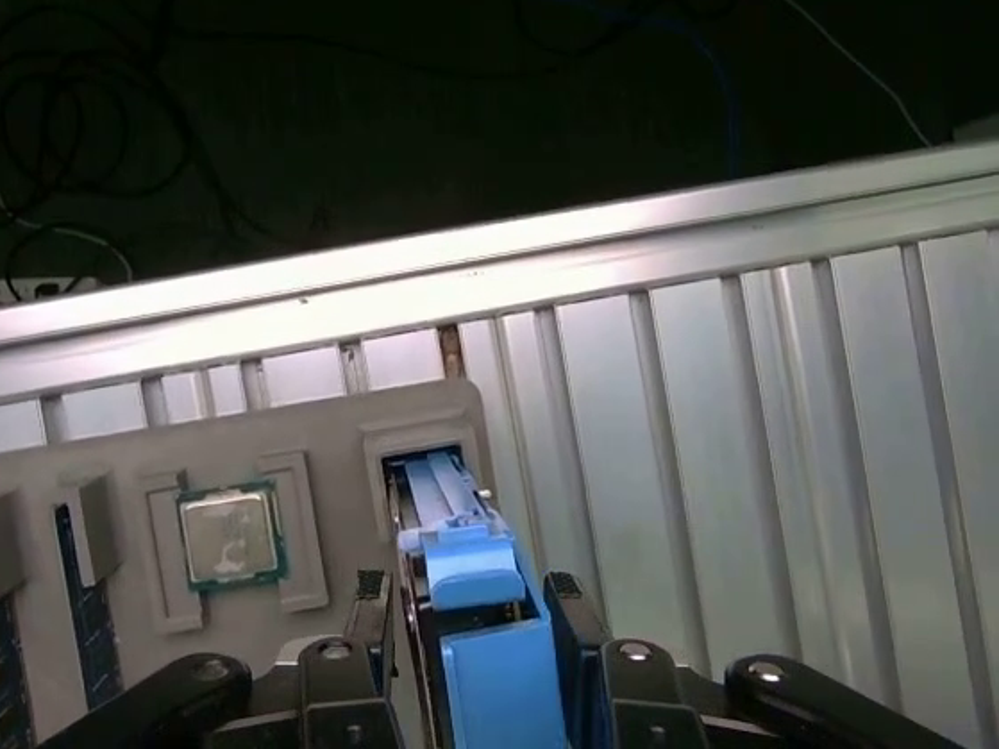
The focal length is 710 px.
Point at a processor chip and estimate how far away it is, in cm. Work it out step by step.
Pixel: (231, 530)
Edge pixels: (224, 489), (237, 582)
Size in pixels = √((237 − 224)² + (582 − 489)²) = 94 px
Actual size ≈ 3.6 cm
Depth = focal length × actual size / size in pixels = 710 × 3.6 / 94 = 27.2 cm
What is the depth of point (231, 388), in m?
0.28
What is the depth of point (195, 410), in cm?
27.9
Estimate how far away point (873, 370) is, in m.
0.30
